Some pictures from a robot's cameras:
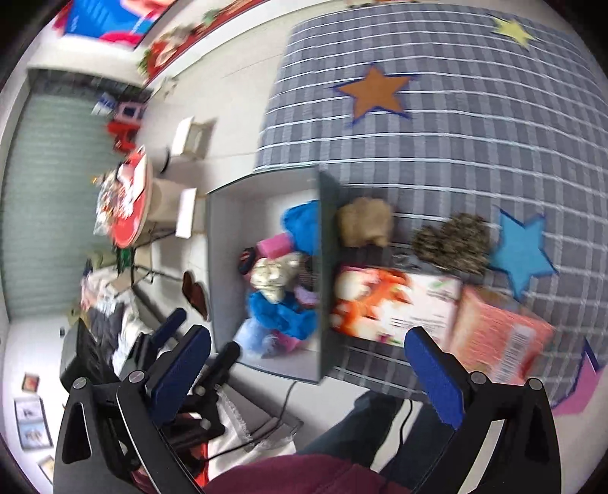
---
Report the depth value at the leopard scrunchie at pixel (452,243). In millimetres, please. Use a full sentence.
Judging by eye, the leopard scrunchie at pixel (452,243) is 246 mm from the camera.
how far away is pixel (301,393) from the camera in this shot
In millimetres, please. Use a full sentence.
Looking through the camera, pixel (301,393) is about 1075 mm away.
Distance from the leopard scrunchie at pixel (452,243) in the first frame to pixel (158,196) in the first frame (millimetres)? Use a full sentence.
The actual distance between pixel (158,196) in the first frame and the leopard scrunchie at pixel (452,243) in the first frame is close to 1435 mm.
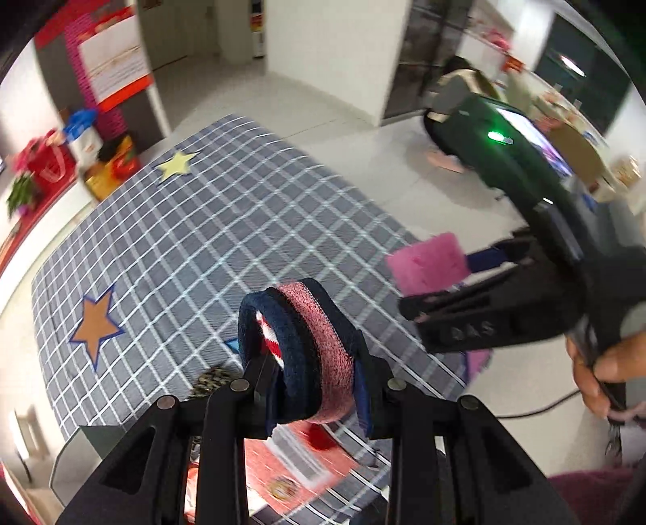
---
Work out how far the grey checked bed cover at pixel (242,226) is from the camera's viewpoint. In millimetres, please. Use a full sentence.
The grey checked bed cover at pixel (242,226) lies at roughly 358 mm from the camera.
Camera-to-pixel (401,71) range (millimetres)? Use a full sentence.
The camera is separated from pixel (401,71) by 1080 mm.
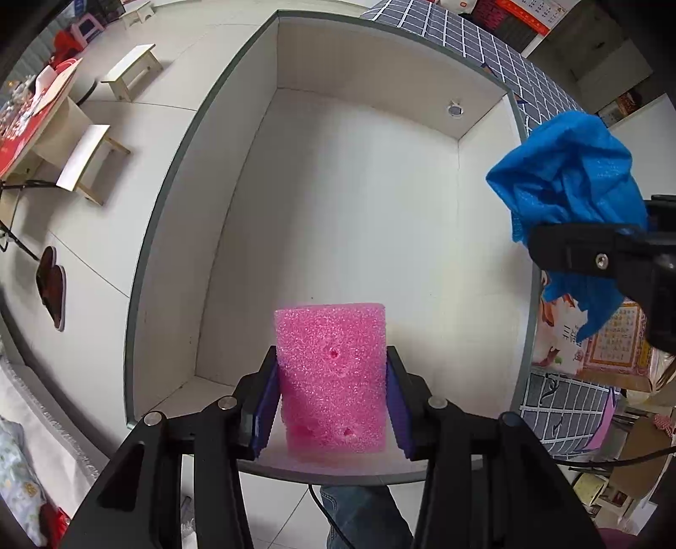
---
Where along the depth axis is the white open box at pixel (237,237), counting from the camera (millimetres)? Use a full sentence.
Along the camera's viewing axis, the white open box at pixel (237,237) is 198 mm out.
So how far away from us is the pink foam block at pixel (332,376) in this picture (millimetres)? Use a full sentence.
In camera coordinates, the pink foam block at pixel (332,376) has a depth of 122 mm.
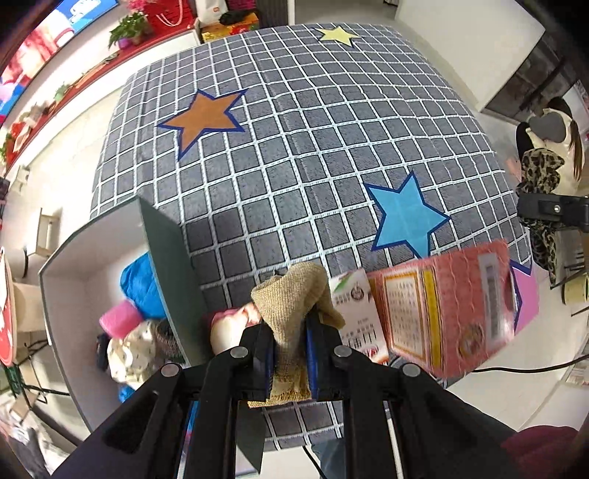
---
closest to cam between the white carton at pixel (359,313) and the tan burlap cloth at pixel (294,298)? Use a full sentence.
Comparing how far the white carton at pixel (359,313) and the tan burlap cloth at pixel (294,298) are from the camera, the nearer is the tan burlap cloth.
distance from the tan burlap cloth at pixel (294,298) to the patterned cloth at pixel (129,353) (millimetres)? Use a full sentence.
The tan burlap cloth at pixel (294,298) and the patterned cloth at pixel (129,353) are 186 mm apart.
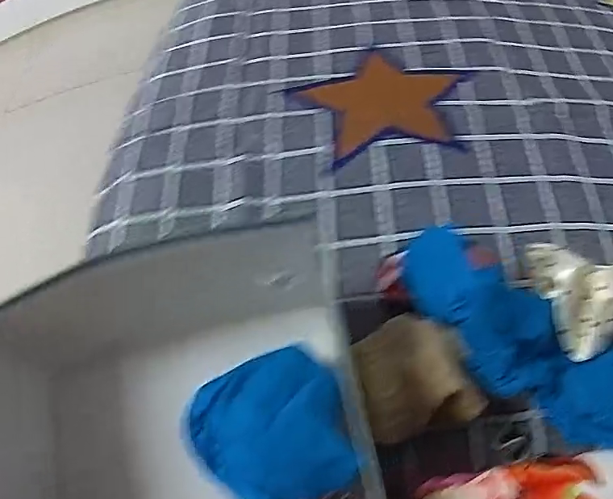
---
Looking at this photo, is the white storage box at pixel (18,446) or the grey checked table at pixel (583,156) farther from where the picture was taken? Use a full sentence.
Of the white storage box at pixel (18,446) and the grey checked table at pixel (583,156), the more remote from the camera is the grey checked table.
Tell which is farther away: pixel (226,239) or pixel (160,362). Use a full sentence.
Of pixel (226,239) and pixel (160,362), the more remote from the camera is pixel (160,362).
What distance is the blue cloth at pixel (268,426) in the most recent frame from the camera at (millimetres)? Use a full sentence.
The estimated depth of the blue cloth at pixel (268,426) in the most recent frame from the camera is 225 mm.
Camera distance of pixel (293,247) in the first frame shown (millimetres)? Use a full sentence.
The camera sees pixel (293,247) in the first frame shown at a depth of 338 mm.
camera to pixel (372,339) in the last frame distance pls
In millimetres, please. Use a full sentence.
Pixel (372,339) in the last frame appears at a camera distance of 258 mm.
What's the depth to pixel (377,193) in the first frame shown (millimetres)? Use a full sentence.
Looking through the camera, pixel (377,193) in the first frame shown is about 324 mm away.
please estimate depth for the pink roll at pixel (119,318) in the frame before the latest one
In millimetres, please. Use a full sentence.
From the lens, the pink roll at pixel (119,318) in the frame before the latest one is about 173 mm away.
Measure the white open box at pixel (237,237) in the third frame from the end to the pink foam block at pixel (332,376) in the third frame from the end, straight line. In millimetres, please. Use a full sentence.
The actual distance between the white open box at pixel (237,237) in the third frame from the end and the pink foam block at pixel (332,376) in the third frame from the end is close to 137 mm.
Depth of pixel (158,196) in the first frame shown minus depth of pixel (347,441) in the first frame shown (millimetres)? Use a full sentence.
The depth of pixel (158,196) in the first frame shown exceeds that of pixel (347,441) in the first frame shown by 794 mm.
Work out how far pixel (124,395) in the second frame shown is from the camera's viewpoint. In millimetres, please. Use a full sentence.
The camera's distance to pixel (124,395) in the second frame shown comes out to 238 mm.
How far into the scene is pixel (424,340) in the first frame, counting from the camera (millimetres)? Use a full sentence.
The depth at pixel (424,340) in the first frame is 92 mm.
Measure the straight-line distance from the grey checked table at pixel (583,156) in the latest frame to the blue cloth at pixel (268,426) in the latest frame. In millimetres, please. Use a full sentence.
Taking depth into account, the grey checked table at pixel (583,156) in the latest frame and the blue cloth at pixel (268,426) in the latest frame are 305 mm apart.
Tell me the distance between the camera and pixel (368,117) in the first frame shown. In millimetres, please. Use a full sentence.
Pixel (368,117) in the first frame shown lies at roughly 319 mm from the camera.
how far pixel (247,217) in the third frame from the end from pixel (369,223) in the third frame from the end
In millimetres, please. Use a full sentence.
The 3D distance between pixel (247,217) in the third frame from the end and pixel (369,223) in the third frame from the end comes to 102 mm.
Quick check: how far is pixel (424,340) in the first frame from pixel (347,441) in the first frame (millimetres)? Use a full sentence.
The distance separating pixel (424,340) in the first frame and pixel (347,441) in the first frame is roughly 419 mm.
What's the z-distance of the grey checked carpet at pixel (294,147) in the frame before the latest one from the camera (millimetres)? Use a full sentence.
The depth at the grey checked carpet at pixel (294,147) in the frame before the latest one is 276 mm.
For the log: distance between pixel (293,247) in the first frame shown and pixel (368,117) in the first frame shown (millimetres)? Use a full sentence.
In the real scene, pixel (293,247) in the first frame shown and pixel (368,117) in the first frame shown are separated by 242 mm, point to point.
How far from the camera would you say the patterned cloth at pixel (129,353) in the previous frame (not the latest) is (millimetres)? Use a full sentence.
The patterned cloth at pixel (129,353) in the previous frame (not the latest) has a depth from the camera of 159 mm.
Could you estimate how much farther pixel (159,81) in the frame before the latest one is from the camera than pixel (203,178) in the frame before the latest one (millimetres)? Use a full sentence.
From the viewpoint, pixel (159,81) in the frame before the latest one is farther than pixel (203,178) in the frame before the latest one by approximately 42 mm.
